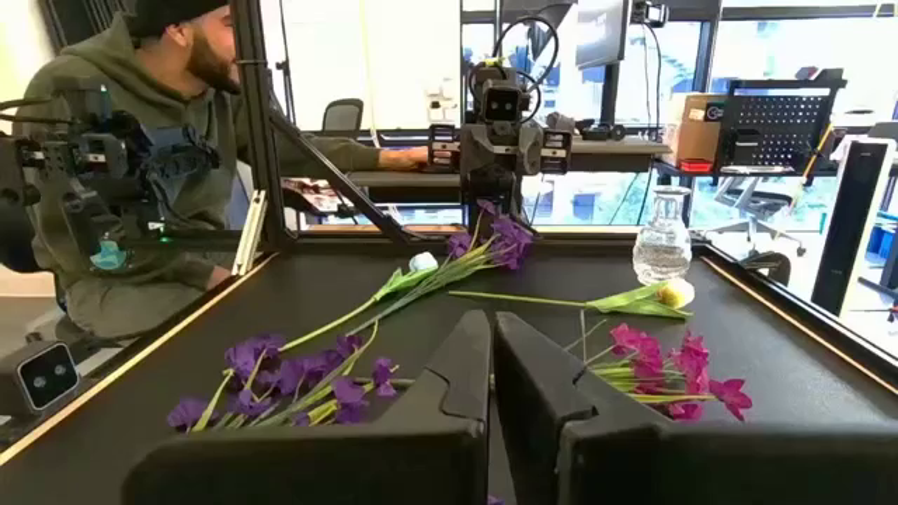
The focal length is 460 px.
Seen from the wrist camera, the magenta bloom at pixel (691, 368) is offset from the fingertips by 7.3 inches to the right.
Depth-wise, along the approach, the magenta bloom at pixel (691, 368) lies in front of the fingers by 8.9 inches.
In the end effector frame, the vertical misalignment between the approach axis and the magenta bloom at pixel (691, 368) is 6.6 inches down.
